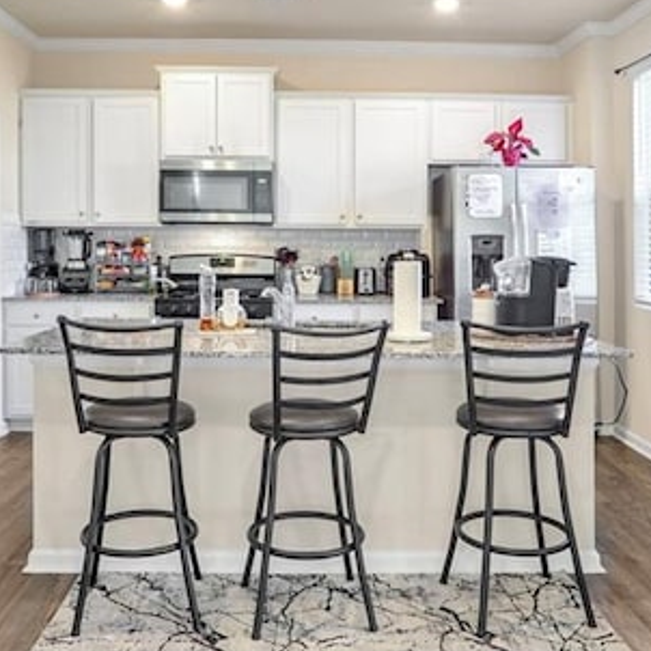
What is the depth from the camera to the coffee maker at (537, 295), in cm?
287.7
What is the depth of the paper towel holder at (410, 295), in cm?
295.9
